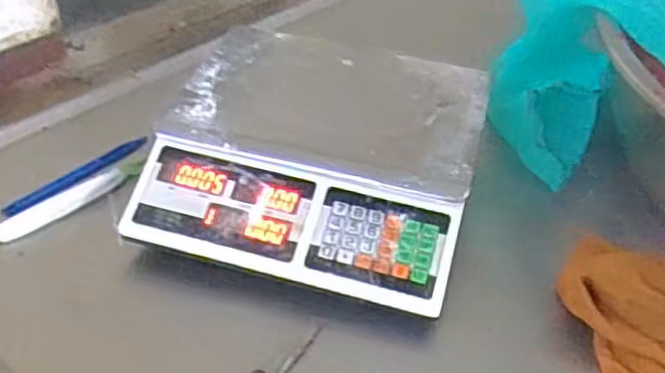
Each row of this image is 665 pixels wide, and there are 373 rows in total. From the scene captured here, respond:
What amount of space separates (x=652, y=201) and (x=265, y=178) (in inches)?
16.95

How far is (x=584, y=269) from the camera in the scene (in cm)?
66.8

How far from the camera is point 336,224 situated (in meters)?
0.674

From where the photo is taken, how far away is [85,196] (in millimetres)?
758

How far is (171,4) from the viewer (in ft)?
8.579

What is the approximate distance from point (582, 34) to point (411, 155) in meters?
0.342

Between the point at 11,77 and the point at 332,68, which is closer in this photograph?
the point at 332,68

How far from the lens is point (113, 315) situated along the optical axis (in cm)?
73.4

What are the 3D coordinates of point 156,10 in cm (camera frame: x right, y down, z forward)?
(-61.8, -62.0, 250.7)

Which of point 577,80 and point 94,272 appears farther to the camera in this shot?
point 577,80

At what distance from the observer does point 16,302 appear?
0.704 m

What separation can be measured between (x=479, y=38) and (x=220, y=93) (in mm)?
542

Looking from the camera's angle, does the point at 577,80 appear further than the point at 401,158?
Yes

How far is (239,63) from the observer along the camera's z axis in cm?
80.7

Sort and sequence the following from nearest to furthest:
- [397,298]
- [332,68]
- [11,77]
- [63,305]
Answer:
[397,298] < [63,305] < [332,68] < [11,77]

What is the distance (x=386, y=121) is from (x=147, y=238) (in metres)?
0.267

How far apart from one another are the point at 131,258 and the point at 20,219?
115mm

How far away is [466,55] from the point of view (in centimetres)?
110.9

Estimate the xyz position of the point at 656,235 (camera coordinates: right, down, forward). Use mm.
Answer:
(359, 54, 775)

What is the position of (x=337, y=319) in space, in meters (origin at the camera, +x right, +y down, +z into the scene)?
(0.005, 0.123, 0.653)

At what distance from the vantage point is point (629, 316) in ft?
2.064

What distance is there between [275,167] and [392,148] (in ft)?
0.386

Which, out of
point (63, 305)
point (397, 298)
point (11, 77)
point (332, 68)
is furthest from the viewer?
point (11, 77)
